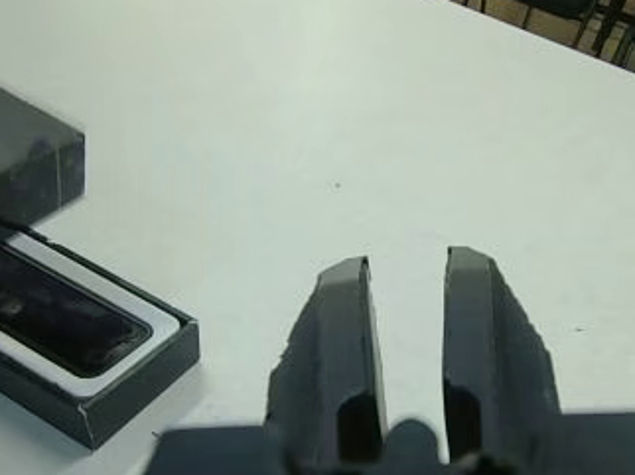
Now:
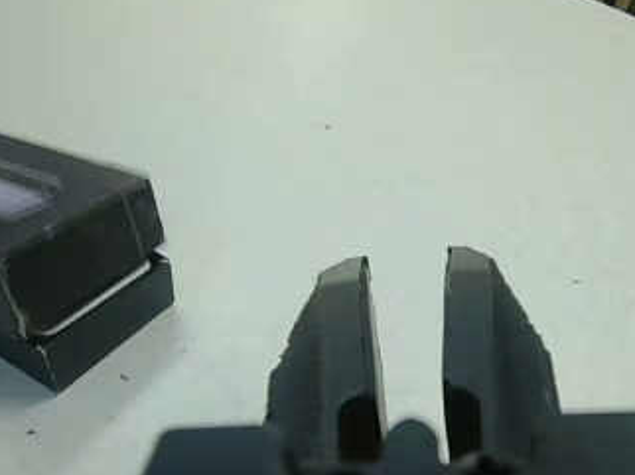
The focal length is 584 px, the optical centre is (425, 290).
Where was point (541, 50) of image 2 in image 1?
[536, 104]
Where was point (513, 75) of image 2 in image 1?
[511, 130]
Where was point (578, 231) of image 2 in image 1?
[578, 280]
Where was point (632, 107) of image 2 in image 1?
[624, 157]
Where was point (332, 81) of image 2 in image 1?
[340, 140]
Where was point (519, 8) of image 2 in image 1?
[514, 64]
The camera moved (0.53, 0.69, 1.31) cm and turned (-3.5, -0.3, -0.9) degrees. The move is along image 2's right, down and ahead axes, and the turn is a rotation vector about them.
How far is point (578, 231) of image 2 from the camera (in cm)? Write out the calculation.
In image 1: (578, 280)
Lens distortion: small
Corrected for the turn = (578, 280) rotated by (3.5, 0.3, 0.9) degrees = (582, 247)
Parallax in y = 247 - 231 = 16 px
Pixels from centre = 247 - 290 = -43 px
Depth = (focal length × move down - pixels from centre × move ahead) / parallax = (584 × 0.69 - (-43) × 1.31) / 16 = (402.96 - (-56.33)) / 16 = 459.29 / 16 = 28.7 cm
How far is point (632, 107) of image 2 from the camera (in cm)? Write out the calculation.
In image 1: (624, 157)
Lens distortion: small
Corrected for the turn = (624, 157) rotated by (3.5, 0.3, 0.9) degrees = (633, 122)
Parallax in y = 122 - 107 = 15 px
Pixels from centre = 122 - 290 = -168 px
Depth = (focal length × move down - pixels from centre × move ahead) / parallax = (584 × 0.69 - (-168) × 1.31) / 15 = (402.96 - (-220.08)) / 15 = 623.04 / 15 = 41.5 cm
